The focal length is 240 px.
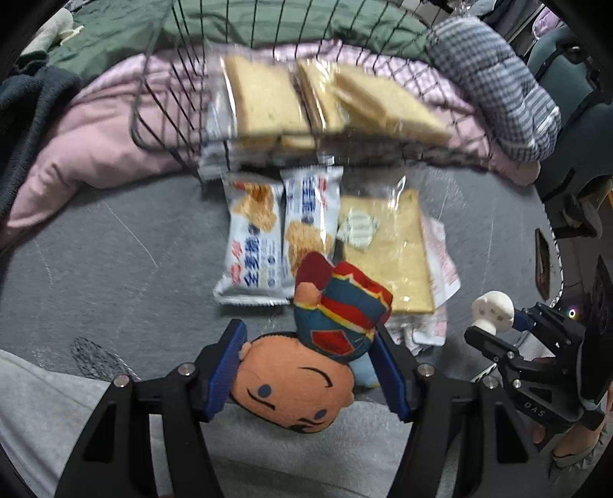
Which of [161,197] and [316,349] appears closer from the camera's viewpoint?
[316,349]

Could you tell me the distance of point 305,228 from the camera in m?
0.194

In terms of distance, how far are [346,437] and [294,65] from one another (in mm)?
417

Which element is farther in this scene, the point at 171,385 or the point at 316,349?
the point at 316,349

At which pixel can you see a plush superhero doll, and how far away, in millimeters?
[307, 368], 95 millimeters

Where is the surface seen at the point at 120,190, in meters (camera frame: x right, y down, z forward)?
(-0.201, -0.075, 0.191)

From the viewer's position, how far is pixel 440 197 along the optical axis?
26.7 cm

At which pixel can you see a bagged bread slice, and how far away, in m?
(387, 253), 0.205 m

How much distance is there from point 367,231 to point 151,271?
0.675 ft

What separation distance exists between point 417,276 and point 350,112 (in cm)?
16.7

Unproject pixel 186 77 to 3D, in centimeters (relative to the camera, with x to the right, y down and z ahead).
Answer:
(-14.2, -21.8, 19.2)

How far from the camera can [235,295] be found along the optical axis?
0.185m

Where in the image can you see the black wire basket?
[172, 119]

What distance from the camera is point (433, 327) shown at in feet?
0.694

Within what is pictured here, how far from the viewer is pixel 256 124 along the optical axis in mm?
174

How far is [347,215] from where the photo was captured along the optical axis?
8.29 inches

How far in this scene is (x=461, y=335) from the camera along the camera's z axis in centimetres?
23.0

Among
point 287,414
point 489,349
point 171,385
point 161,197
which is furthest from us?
point 161,197

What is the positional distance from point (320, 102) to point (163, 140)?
16.2 cm

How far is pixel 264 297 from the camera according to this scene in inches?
7.51
